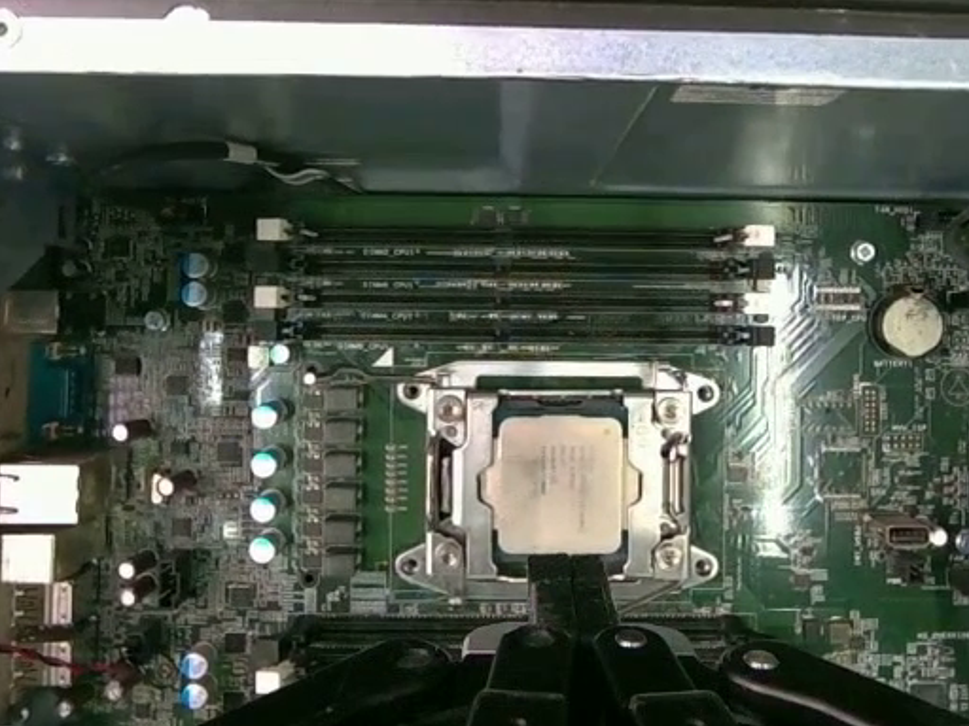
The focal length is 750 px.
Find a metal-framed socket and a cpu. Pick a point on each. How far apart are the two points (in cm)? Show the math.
Metal-framed socket: pixel (441, 483), depth ≈ 23.5 cm
Cpu: pixel (564, 483), depth ≈ 23.2 cm
Offset in the image plane ≈ 3.8 cm
Depth offset = 23.5 - 23.2 = 0.3 cm
Total distance = sqrt(offset in the image plane^2 + depth offset^2) = sqrt(3.8^2 + 0.3^2) = 3.8 cm
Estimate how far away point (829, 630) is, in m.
0.241
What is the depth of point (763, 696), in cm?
10.2
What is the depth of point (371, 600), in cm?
23.7
